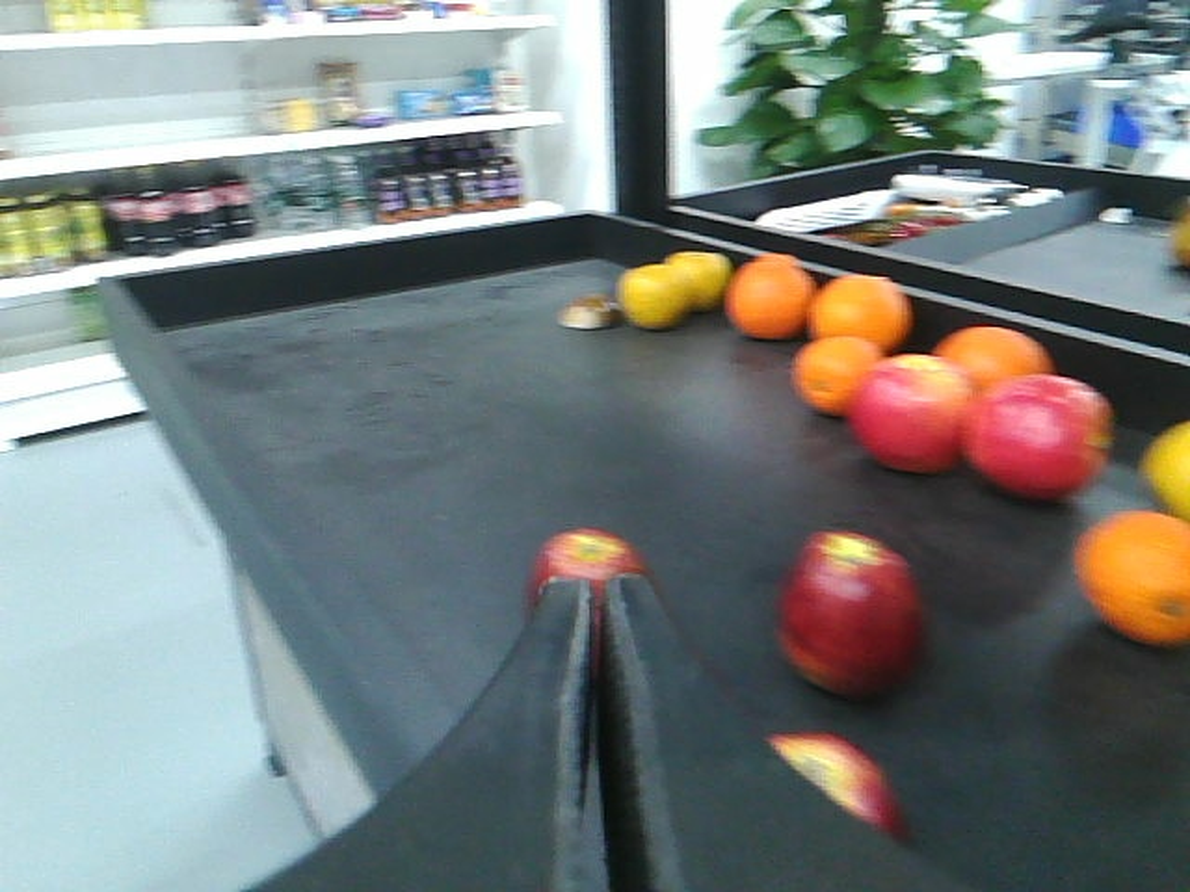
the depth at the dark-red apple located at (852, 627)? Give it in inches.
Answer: 18.6 in.
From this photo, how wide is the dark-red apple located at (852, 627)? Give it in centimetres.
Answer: 7.2 cm.
